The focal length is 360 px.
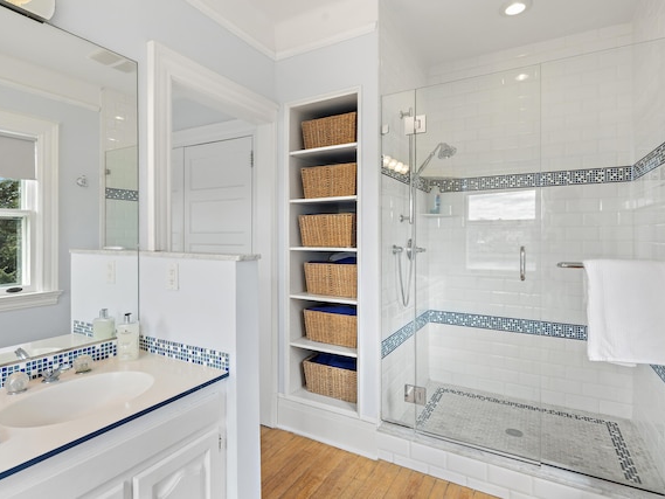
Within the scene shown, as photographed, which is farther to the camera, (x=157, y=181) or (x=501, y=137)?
(x=501, y=137)

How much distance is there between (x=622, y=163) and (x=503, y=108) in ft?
2.60

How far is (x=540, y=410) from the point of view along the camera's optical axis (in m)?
2.32

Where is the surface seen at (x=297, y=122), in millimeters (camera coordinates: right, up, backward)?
(-242, 879, -2508)

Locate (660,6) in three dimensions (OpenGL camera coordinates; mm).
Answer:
(1746, 1293, -1943)

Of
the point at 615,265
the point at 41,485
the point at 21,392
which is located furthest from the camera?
the point at 615,265

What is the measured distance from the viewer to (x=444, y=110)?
2353mm

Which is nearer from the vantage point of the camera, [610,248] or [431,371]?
[610,248]

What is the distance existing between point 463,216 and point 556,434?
1.45 meters

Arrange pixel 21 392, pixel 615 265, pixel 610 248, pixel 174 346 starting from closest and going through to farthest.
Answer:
pixel 21 392 < pixel 174 346 < pixel 615 265 < pixel 610 248

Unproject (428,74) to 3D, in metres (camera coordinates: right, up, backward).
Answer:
(0.82, 1.49, -3.10)

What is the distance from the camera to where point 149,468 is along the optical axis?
1.08 meters

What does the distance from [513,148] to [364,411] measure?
192 centimetres

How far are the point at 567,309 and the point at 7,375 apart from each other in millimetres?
2896

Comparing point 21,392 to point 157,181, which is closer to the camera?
point 21,392

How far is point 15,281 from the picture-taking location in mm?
1271

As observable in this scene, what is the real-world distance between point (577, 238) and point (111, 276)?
2.62 m

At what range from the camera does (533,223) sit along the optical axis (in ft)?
7.90

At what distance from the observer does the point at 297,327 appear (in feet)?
8.25

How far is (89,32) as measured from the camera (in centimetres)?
147

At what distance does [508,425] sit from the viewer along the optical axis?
219cm

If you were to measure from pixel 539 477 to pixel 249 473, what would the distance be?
4.54 feet

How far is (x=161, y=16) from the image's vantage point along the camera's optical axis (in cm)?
174
